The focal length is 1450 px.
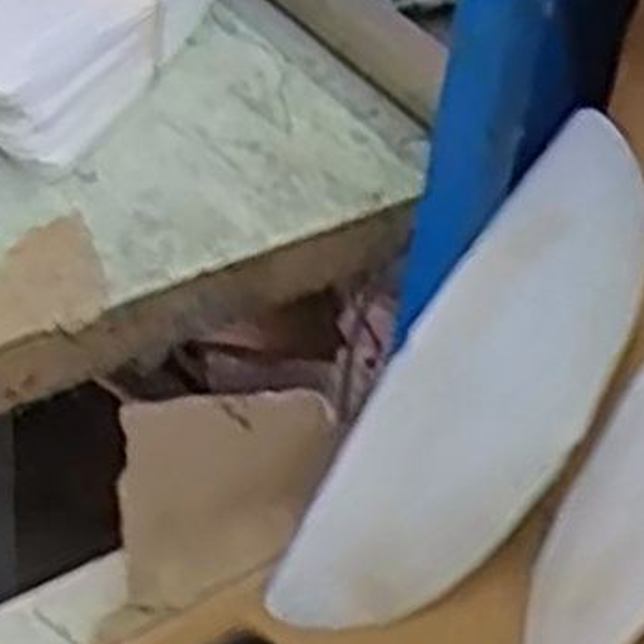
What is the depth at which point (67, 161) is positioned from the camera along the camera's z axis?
683 millimetres

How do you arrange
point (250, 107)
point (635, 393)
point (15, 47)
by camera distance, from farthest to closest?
1. point (250, 107)
2. point (15, 47)
3. point (635, 393)

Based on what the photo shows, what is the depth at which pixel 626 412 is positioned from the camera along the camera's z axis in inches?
21.94

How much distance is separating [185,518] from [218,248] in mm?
133

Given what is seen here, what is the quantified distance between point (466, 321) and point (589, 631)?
0.119 meters

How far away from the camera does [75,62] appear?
26.56 inches

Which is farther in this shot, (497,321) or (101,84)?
(101,84)

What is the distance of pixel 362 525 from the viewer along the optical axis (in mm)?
567

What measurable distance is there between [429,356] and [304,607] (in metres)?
0.110

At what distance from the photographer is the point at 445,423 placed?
1.843 feet

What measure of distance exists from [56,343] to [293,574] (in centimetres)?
14.0

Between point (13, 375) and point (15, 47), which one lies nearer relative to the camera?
point (13, 375)

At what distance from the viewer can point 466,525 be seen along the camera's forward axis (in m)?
0.572

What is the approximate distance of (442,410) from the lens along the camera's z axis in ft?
1.841

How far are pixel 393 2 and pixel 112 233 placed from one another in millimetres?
239

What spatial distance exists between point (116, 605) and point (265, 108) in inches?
11.16

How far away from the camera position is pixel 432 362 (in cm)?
55.8

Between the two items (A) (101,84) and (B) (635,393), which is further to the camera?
(A) (101,84)

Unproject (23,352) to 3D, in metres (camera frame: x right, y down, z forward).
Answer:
(-0.125, 0.013, 0.603)

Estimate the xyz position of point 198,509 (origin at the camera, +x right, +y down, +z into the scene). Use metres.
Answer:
(-0.050, 0.074, 0.585)

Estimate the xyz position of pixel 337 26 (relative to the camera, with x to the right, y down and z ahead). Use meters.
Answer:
(0.009, -0.167, 0.816)

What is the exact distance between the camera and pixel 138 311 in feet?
2.065

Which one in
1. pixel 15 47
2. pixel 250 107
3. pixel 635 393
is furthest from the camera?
pixel 250 107
